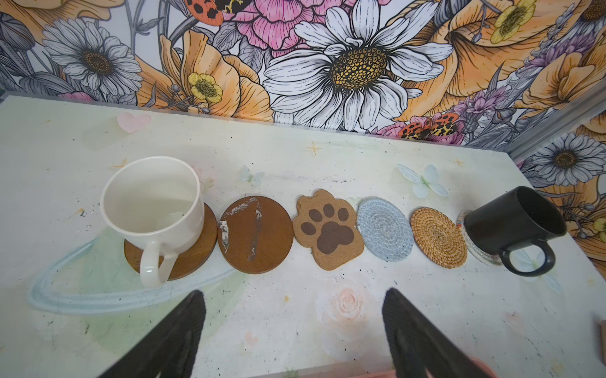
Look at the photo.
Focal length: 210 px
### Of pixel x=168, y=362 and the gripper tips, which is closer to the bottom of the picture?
pixel x=168, y=362

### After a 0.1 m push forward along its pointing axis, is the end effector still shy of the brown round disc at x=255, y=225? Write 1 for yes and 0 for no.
1

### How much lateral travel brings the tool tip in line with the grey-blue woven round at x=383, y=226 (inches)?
right: 6

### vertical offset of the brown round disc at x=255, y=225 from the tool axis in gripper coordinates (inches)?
down: 4

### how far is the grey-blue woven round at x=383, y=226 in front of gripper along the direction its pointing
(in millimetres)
232

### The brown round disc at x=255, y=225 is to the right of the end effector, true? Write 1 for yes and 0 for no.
0

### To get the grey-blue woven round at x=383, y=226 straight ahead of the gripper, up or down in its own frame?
down

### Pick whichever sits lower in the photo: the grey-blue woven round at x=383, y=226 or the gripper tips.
the gripper tips

